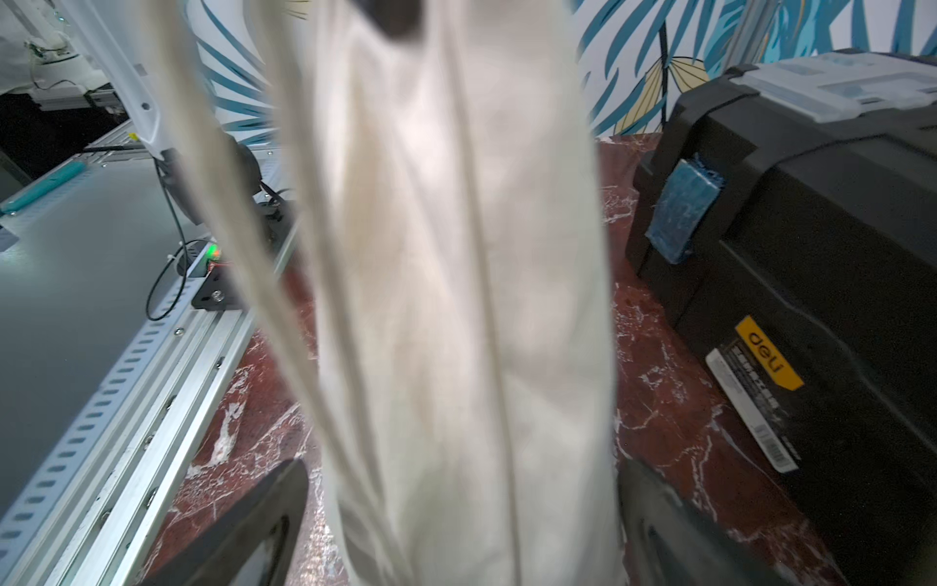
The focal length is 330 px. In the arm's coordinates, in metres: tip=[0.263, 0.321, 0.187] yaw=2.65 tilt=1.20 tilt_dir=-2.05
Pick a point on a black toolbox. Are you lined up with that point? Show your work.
Black toolbox: at (798, 300)
Where the gripper would land if it went straight down: (470, 554)
Error right in the picture ≈ 0.202 m
Error up in the picture ≈ 0.106 m
Picture right, in the arm's axes = (cos(yaw), sin(yaw)) = (cos(2.65), sin(2.65)) = (-0.882, 0.472)
Picture up, in the arm's axes = (-sin(yaw), cos(yaw)) = (-0.472, -0.882)
Move = error right × picture right + error up × picture up = 0.202 × (-0.882, 0.472) + 0.106 × (-0.472, -0.882) = (-0.228, 0.002) m
Goal = tip + move = (0.263, 0.321) + (-0.228, 0.002) = (0.035, 0.323) m
Distance to move = √((-0.228)² + 0.002²) = 0.228 m
Lined up (within 0.02 m)? 0.228 ≥ 0.02, so no
